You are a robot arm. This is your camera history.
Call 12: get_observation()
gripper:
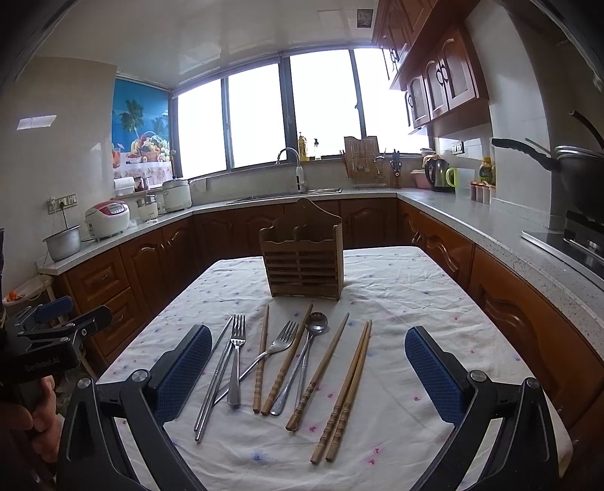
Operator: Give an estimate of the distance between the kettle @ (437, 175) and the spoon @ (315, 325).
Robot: 143.4cm
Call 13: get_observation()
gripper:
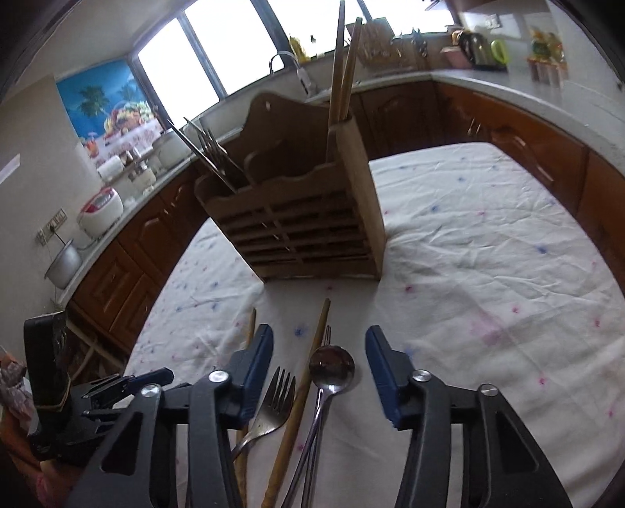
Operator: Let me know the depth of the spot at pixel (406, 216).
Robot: 26.0cm
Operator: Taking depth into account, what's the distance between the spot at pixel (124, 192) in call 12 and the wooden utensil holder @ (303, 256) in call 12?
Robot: 181.4cm
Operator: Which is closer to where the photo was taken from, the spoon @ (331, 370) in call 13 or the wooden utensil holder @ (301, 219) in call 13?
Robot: the spoon
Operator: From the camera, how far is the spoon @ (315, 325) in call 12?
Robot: 33.9cm
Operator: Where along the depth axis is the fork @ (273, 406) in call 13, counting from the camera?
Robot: 16.4cm
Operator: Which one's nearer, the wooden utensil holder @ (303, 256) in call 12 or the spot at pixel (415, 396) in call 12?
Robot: the spot at pixel (415, 396) in call 12
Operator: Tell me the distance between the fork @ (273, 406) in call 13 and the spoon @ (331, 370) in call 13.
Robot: 5.9cm
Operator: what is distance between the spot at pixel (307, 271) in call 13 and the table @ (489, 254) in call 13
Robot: 17.8cm
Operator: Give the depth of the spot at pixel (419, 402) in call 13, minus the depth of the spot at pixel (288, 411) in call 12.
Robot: -14.6cm
